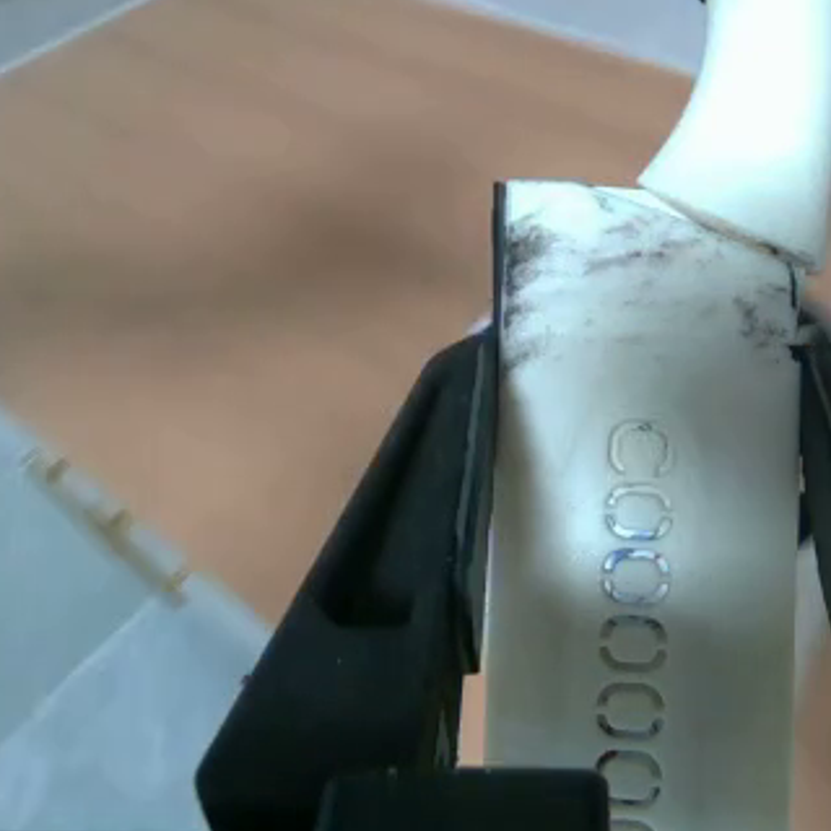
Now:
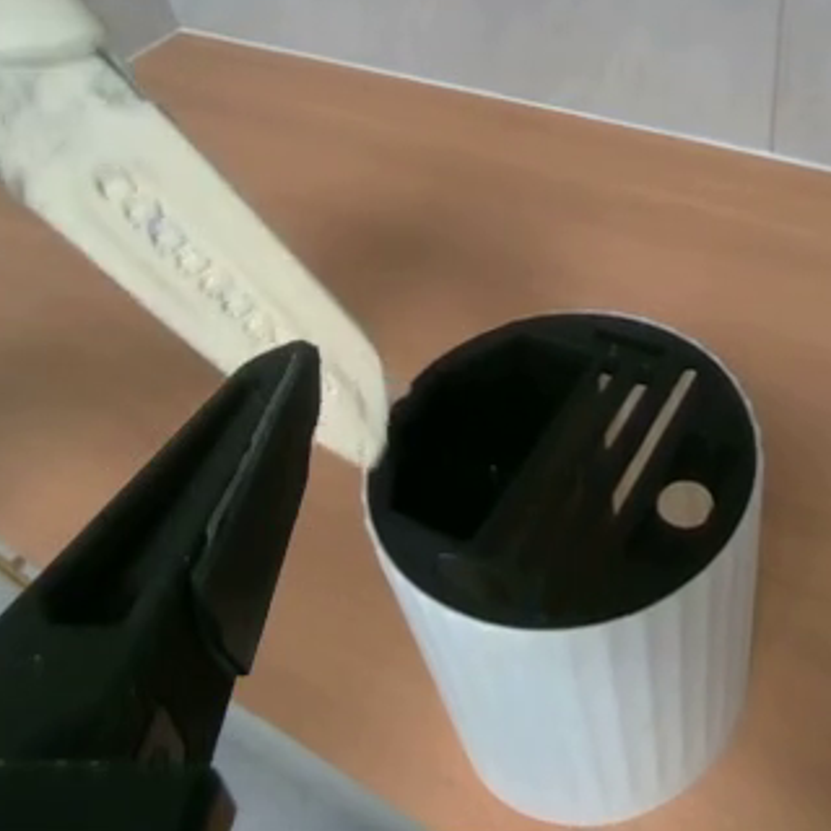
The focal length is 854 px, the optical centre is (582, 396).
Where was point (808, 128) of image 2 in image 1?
out of view
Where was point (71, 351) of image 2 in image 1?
[124, 260]
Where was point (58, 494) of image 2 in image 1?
[102, 403]
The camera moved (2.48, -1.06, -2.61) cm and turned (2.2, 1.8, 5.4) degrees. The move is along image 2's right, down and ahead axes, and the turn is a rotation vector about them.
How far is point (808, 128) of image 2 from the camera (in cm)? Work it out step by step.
Same point in image 1: out of view, so can't triangulate
Depth by eye ≈ 71.0 cm
